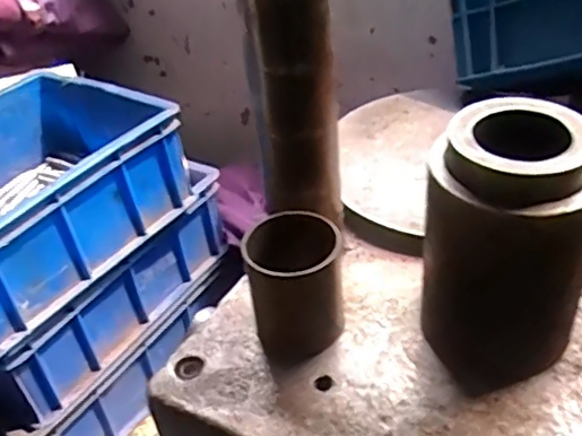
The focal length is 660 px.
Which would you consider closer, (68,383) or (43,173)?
(68,383)

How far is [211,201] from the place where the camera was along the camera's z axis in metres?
0.991

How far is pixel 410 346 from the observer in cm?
49.2

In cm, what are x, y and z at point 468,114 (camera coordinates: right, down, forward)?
(11.4, -6.6, 41.8)

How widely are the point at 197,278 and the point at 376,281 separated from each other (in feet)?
1.676

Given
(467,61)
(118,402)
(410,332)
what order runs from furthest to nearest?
(118,402)
(467,61)
(410,332)

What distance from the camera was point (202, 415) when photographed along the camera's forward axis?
0.466 m

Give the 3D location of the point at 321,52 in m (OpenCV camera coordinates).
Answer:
(0.021, -0.115, 0.459)

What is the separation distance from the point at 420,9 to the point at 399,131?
47.4 centimetres

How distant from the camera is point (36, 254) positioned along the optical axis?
2.441ft

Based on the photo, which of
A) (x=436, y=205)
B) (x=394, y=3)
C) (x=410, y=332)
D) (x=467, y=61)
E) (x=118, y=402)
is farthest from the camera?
(x=394, y=3)

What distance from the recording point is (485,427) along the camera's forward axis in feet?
1.418

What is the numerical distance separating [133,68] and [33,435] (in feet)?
2.404

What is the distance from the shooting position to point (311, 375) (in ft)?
1.576

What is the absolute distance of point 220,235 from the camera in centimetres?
104.8

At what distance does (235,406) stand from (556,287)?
23.9 centimetres

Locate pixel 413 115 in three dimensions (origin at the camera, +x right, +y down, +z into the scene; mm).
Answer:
(133, -111, 711)

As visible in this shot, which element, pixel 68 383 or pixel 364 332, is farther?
pixel 68 383

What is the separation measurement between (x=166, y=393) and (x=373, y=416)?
15.0 cm

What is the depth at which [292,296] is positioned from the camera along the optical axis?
1.503ft

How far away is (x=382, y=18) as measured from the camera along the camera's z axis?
3.474 feet

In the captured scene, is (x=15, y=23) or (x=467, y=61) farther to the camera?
(x=15, y=23)

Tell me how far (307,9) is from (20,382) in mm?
582
